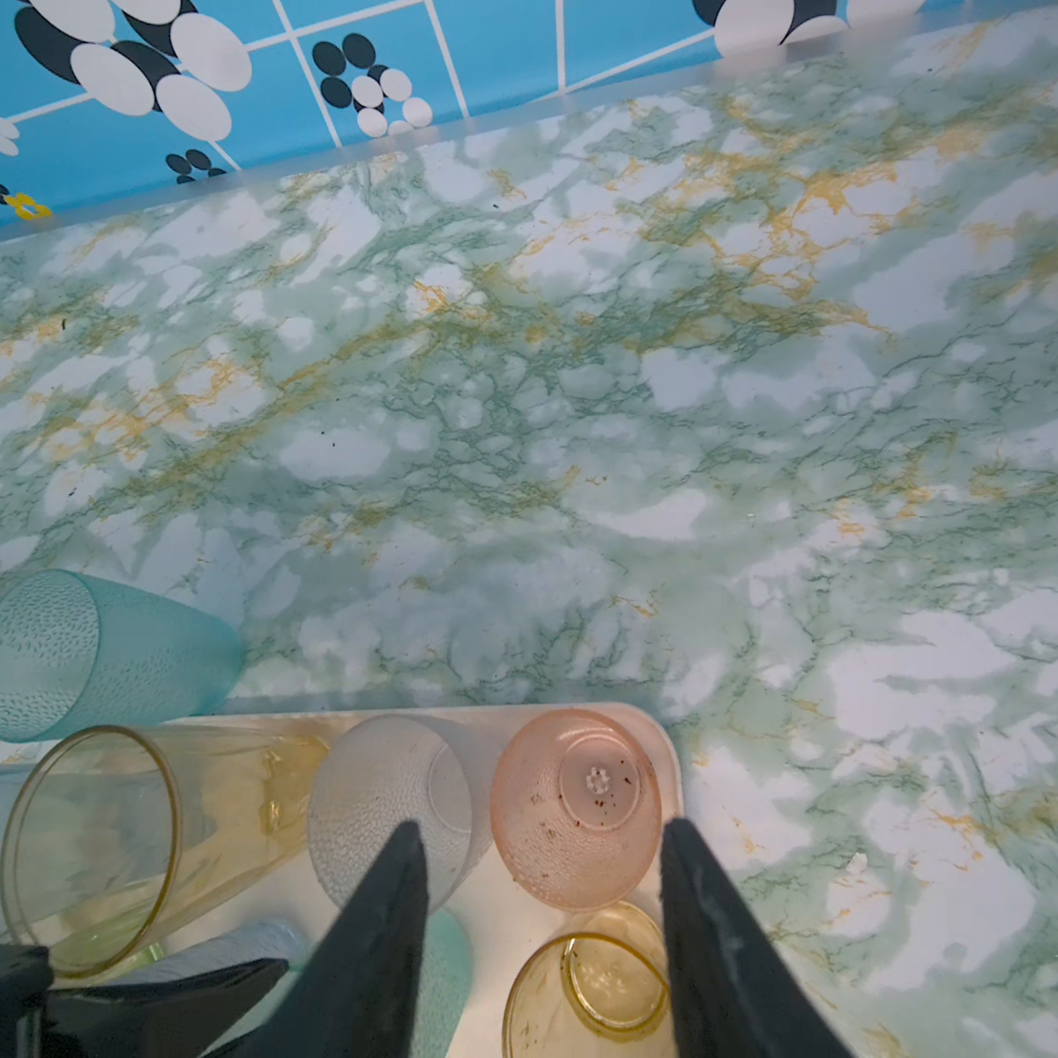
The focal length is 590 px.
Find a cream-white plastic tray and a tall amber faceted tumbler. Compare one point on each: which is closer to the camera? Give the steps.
Cream-white plastic tray: at (507, 920), depth ≈ 31.6 cm
Tall amber faceted tumbler: at (96, 835), depth ≈ 26.2 cm
Depths: 26.2 < 31.6
Answer: tall amber faceted tumbler
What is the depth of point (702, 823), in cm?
30.9
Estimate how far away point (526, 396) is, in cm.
39.8
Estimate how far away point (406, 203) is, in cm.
46.7
